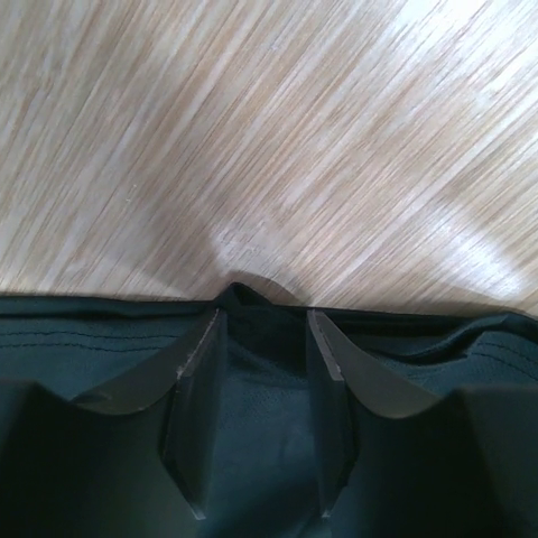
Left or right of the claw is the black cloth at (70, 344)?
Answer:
Left
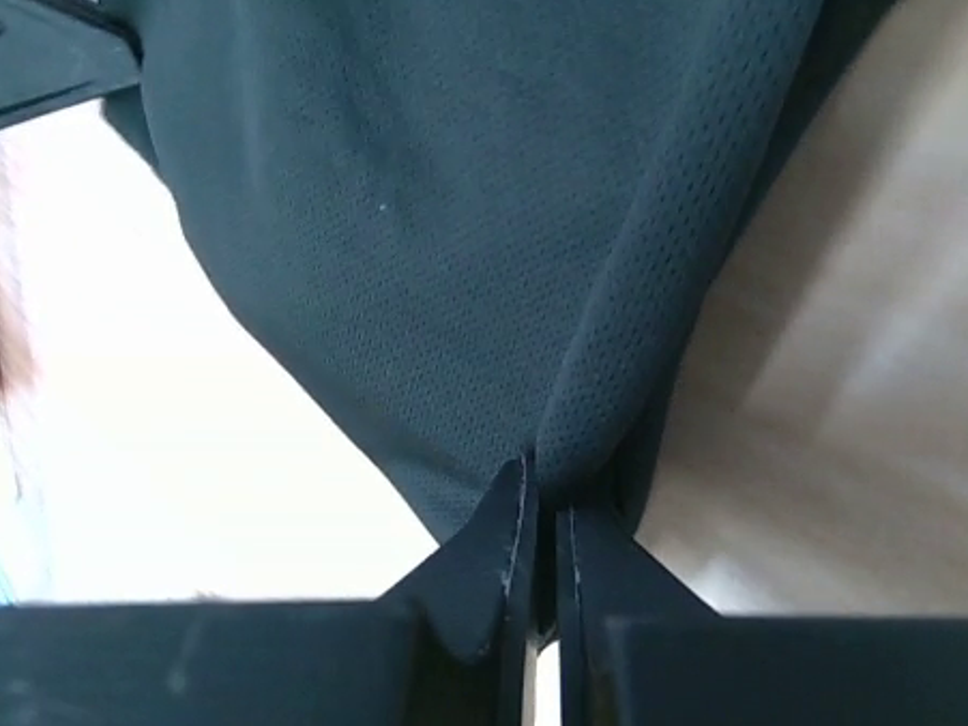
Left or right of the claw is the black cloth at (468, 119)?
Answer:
Left
